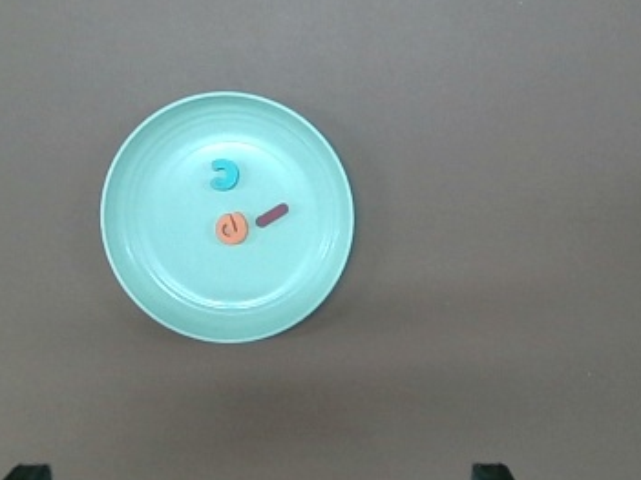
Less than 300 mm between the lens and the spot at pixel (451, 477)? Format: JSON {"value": false}
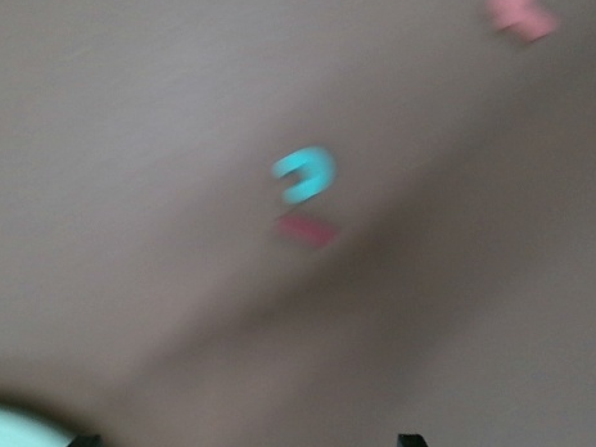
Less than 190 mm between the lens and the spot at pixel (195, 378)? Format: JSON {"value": false}
